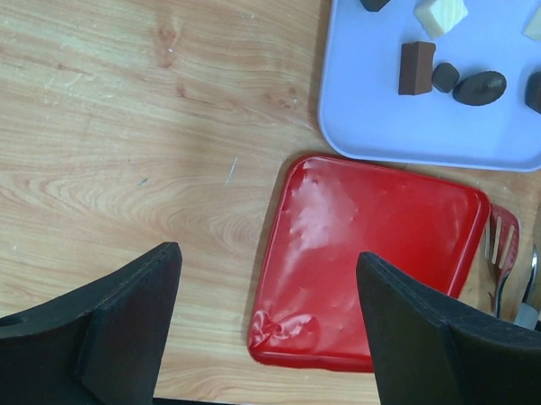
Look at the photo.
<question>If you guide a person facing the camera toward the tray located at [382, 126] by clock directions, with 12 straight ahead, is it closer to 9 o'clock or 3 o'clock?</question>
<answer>9 o'clock.</answer>
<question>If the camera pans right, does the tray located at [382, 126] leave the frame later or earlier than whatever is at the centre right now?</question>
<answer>Later.</answer>
